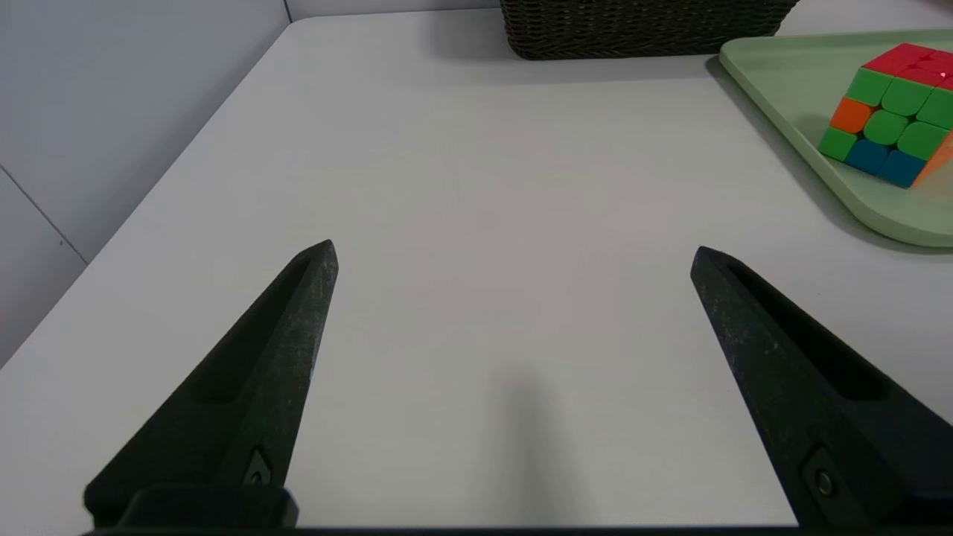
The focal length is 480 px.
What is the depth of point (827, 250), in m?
0.246
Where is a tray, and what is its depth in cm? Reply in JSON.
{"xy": [792, 71], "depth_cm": 39.1}
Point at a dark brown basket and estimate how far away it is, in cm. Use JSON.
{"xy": [557, 28], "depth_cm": 41.0}
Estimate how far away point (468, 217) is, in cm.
28.1
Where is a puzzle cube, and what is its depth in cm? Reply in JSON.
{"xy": [888, 138], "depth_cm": 27.2}
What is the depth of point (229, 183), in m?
0.319
